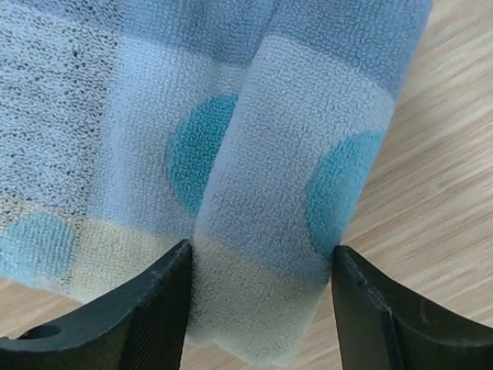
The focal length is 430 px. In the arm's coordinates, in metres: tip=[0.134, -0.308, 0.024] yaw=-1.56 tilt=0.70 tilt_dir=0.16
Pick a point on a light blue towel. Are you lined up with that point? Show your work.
Light blue towel: pixel (136, 94)
Going straight down, the gripper lands at: (265, 255)
Error right in the picture ≈ -0.042 m
Error up in the picture ≈ 0.053 m
Picture right, in the arm's axes = (cos(yaw), sin(yaw)) = (cos(-1.56), sin(-1.56)) = (0.011, -1.000)
Picture up, in the arm's axes = (-sin(yaw), cos(yaw)) = (1.000, 0.011)
Move = error right * picture right + error up * picture up = -0.042 * (0.011, -1.000) + 0.053 * (1.000, 0.011) = (0.053, 0.043) m
New position = tip + move = (0.134, -0.308) + (0.053, 0.043) = (0.187, -0.265) m
Length of the move = sqrt(0.053^2 + 0.043^2) = 0.068 m
Lined up (within 0.02 m)? 0.068 >= 0.02, so no
